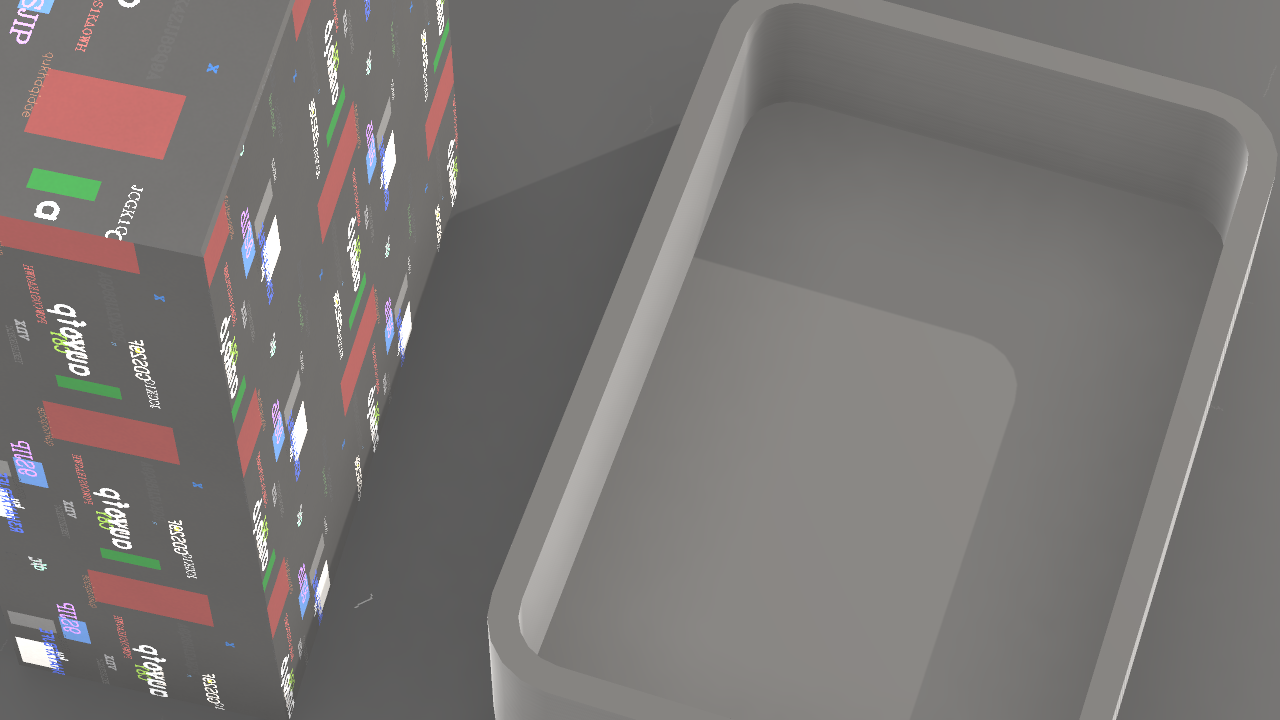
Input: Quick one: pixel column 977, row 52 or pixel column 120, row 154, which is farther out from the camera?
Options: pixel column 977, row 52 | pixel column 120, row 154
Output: pixel column 977, row 52
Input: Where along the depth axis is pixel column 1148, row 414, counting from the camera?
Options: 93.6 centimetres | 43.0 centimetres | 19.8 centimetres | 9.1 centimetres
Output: 93.6 centimetres
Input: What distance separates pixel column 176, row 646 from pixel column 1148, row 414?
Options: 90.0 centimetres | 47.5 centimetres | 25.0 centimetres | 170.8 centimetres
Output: 25.0 centimetres
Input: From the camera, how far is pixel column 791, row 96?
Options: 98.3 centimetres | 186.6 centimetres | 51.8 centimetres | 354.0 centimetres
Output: 98.3 centimetres
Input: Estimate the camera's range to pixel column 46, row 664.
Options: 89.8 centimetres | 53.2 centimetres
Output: 89.8 centimetres
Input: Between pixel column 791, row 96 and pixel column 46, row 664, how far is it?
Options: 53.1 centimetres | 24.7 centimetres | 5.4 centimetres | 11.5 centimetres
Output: 24.7 centimetres
